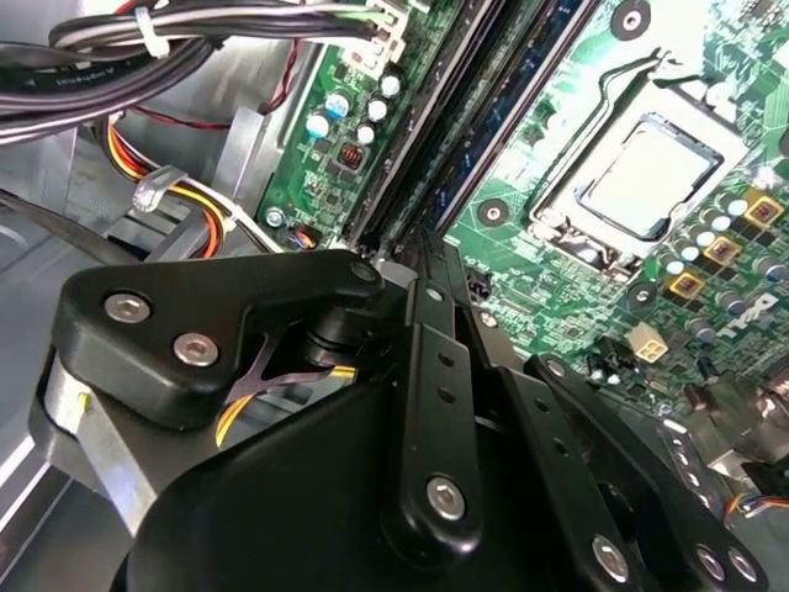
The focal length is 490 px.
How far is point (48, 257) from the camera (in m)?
0.134
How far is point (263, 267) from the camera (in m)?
0.102
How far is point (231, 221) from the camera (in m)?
0.179
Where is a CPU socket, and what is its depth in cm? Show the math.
Pixel: (656, 148)
Endpoints: (585, 264), (695, 80)
Apparent size = √((695 - 585)² + (264 - 80)²) = 214 px
Real size ≈ 7.2 cm
Depth = focal length · real size / apparent size = 490 · 7.2 / 214 = 16.5 cm
